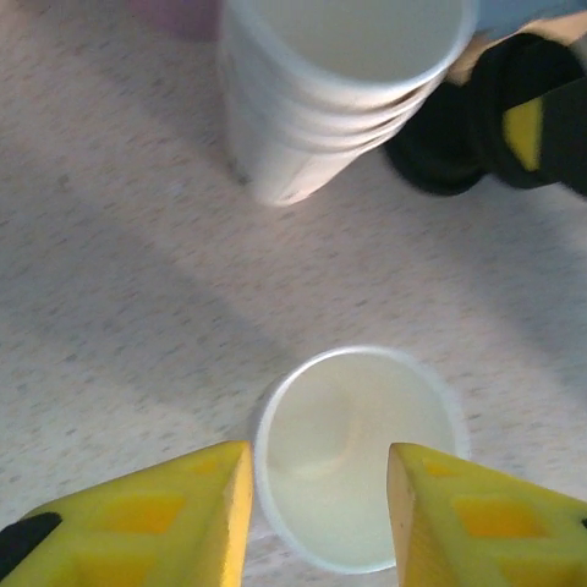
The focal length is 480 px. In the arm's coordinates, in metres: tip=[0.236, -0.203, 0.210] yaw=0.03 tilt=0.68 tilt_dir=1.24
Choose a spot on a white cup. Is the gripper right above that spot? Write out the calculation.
White cup: pixel (346, 54)
Going straight down, the gripper lands at: (228, 401)
Gap right in the image ~ 0.025 m
Gap up in the image ~ 0.130 m
Image right, in the arm's axes = (cos(yaw), sin(yaw)) = (cos(0.03), sin(0.03)) = (1.000, 0.030)
Image up, in the arm's axes = (-sin(yaw), cos(yaw)) = (-0.030, 1.000)
Move = gap right * image right + gap up * image up = 0.025 * (1.000, 0.030) + 0.130 * (-0.030, 1.000) = (0.021, 0.131) m
Goal = tip + move = (0.236, -0.203) + (0.021, 0.131) = (0.257, -0.072) m
Length of the move = sqrt(0.021**2 + 0.131**2) = 0.133 m
Lined up (within 0.02 m)? 0.133 >= 0.02, so no
